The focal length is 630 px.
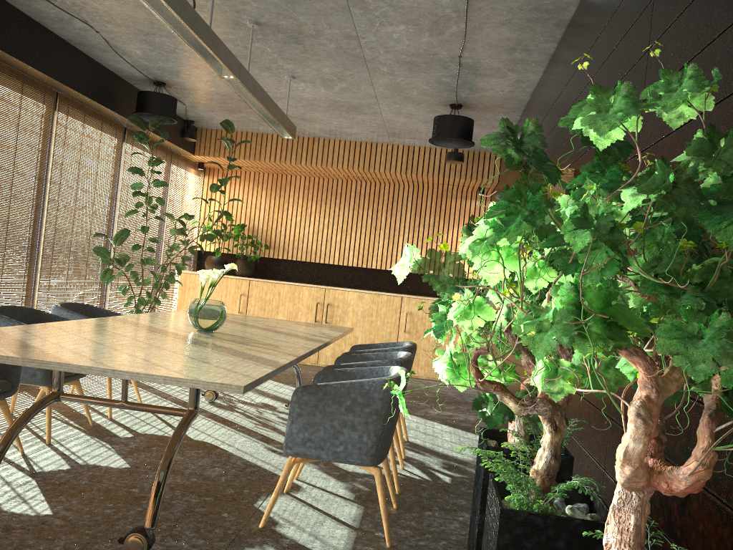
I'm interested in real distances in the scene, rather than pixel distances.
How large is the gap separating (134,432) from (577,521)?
437 cm

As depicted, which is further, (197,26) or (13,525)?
(197,26)

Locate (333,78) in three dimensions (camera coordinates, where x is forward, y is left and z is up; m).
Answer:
(6.60, 0.35, 2.04)

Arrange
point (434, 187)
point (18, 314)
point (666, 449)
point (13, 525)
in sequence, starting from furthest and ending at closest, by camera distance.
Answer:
point (434, 187), point (18, 314), point (13, 525), point (666, 449)

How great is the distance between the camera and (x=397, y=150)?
9558 millimetres

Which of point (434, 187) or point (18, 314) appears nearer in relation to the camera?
point (18, 314)

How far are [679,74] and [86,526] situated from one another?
346 cm

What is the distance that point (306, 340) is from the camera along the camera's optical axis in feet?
16.4

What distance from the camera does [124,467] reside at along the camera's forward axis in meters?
4.36

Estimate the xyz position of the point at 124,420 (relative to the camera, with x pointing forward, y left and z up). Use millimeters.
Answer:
(5565, 2118, -1277)

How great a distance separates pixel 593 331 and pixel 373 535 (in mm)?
2889

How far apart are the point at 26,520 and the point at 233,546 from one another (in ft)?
3.66

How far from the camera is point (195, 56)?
6.38m

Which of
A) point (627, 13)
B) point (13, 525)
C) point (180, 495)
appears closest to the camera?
point (627, 13)

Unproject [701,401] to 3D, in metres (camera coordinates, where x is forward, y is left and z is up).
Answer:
(1.80, -0.95, -0.36)

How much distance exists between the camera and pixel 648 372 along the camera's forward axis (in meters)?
1.15

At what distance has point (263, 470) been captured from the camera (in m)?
4.61

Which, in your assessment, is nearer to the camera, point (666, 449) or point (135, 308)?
point (666, 449)

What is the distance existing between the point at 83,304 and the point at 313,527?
144 inches

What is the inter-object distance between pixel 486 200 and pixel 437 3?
6080 millimetres

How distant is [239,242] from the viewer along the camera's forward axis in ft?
34.4

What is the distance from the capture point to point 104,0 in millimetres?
5181

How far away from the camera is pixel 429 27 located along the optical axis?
503 centimetres
